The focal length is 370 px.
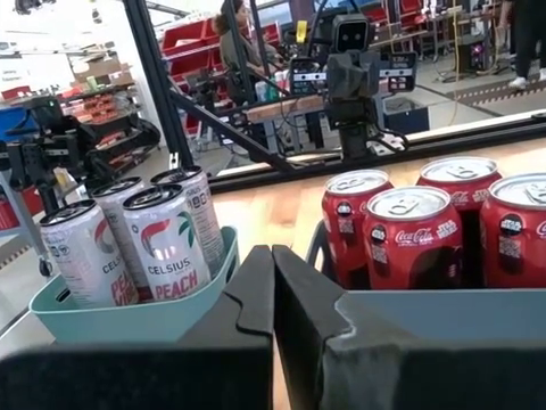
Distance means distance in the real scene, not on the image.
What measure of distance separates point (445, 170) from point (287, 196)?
378mm

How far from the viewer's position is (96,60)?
5029mm

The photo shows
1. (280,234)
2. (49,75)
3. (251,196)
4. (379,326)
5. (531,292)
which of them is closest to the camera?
(379,326)

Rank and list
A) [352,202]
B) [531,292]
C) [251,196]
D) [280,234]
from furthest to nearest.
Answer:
1. [251,196]
2. [280,234]
3. [352,202]
4. [531,292]

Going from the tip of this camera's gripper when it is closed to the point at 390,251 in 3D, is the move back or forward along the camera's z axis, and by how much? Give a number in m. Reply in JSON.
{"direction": "forward", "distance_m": 0.148}

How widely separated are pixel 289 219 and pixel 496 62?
5589mm

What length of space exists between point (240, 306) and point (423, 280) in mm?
221

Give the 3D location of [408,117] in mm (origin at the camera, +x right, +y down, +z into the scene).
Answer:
(817, -528, 2310)

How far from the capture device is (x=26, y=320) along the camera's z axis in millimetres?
2245

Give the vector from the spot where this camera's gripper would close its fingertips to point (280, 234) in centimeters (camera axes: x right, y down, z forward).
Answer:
(1.0, 2.4, 43.0)

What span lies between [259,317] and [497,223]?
0.230 meters

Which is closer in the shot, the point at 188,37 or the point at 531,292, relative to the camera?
the point at 531,292

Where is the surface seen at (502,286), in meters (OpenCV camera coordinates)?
(0.150, 0.054, 0.256)

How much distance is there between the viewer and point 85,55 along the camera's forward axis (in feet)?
16.685

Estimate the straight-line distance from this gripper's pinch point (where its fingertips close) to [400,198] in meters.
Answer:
0.189

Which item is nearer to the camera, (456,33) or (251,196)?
(251,196)

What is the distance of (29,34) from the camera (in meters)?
4.852

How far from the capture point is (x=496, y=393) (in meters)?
0.037

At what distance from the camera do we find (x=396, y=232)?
0.252 meters

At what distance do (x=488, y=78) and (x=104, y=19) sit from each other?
5340 mm

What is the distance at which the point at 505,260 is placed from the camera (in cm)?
24.8

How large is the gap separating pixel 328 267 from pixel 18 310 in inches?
112.56

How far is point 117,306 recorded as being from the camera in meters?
0.338

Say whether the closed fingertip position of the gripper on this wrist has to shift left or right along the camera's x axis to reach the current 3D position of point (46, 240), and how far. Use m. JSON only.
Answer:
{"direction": "left", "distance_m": 0.207}

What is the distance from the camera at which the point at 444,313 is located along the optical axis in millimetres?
253

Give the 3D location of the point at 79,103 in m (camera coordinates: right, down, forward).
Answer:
(-2.648, -1.392, 4.767)

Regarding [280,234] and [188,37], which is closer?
[280,234]
